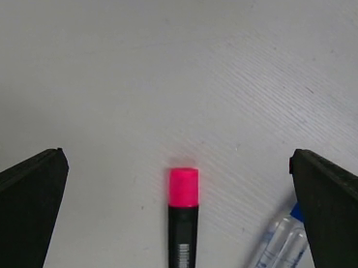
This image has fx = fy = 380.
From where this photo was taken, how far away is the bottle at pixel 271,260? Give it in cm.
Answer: Depth: 35.5 cm.
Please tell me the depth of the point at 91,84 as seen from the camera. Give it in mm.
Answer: About 338 mm.
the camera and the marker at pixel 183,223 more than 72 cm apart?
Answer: No.
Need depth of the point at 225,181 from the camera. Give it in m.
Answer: Around 0.358 m.
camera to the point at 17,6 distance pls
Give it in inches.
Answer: Roughly 12.8 in.
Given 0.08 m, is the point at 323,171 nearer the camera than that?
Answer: No.
